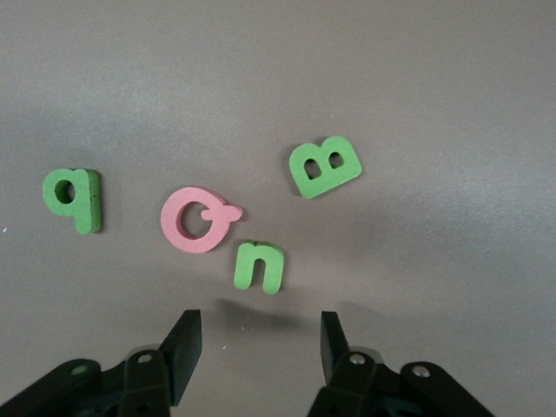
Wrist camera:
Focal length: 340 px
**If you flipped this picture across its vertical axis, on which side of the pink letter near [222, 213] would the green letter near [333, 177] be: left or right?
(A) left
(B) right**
(A) left

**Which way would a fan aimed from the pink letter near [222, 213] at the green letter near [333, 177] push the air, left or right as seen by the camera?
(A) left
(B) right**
(B) right

